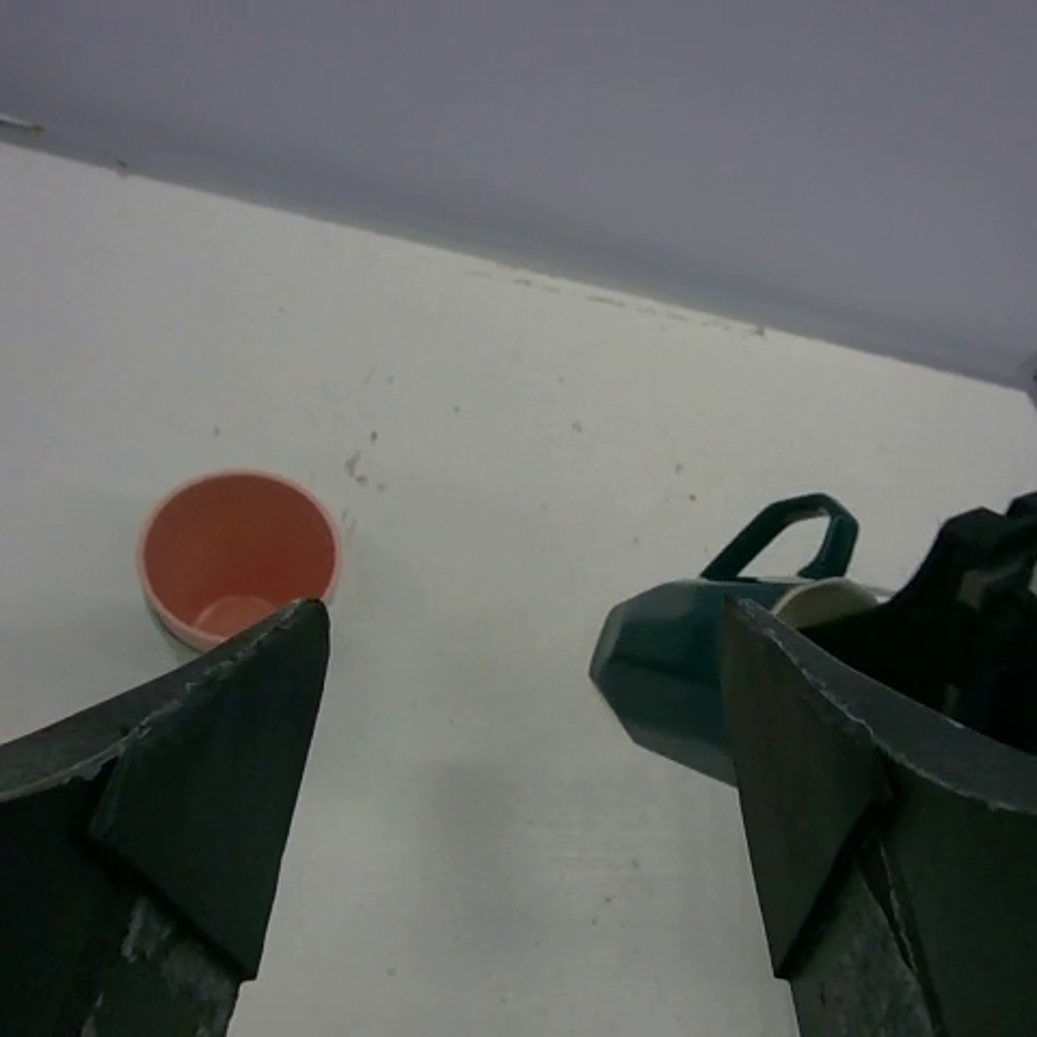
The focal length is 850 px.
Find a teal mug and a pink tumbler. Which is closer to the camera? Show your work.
Teal mug: at (690, 660), depth ≈ 30.6 cm
Pink tumbler: at (240, 558), depth ≈ 45.6 cm
Depths: 30.6 < 45.6
Closer: teal mug
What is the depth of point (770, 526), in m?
0.343
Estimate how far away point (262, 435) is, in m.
0.588
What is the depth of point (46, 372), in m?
0.558
